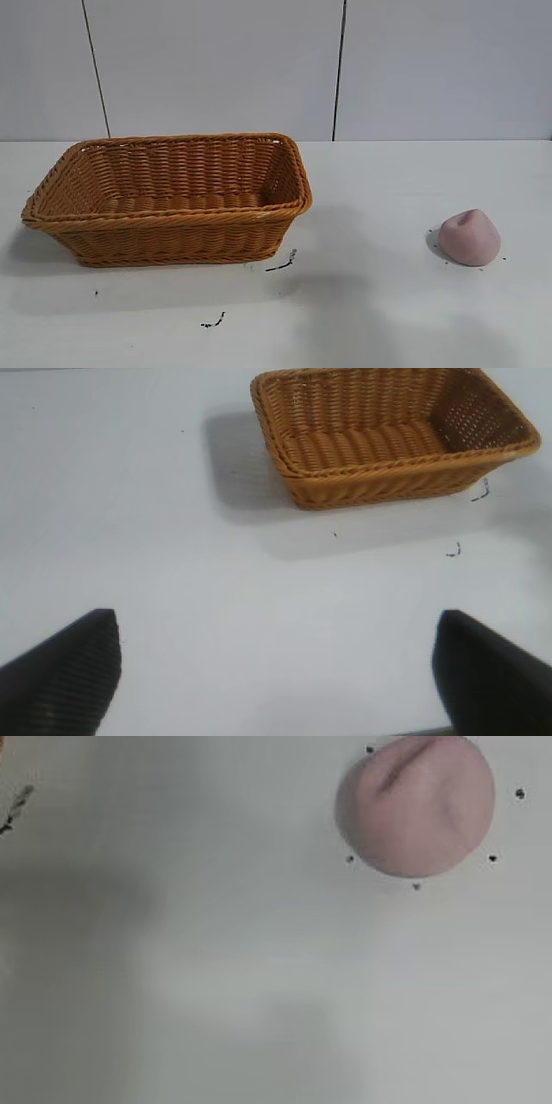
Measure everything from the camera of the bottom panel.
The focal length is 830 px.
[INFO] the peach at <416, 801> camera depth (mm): 362
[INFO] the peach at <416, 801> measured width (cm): 7.6
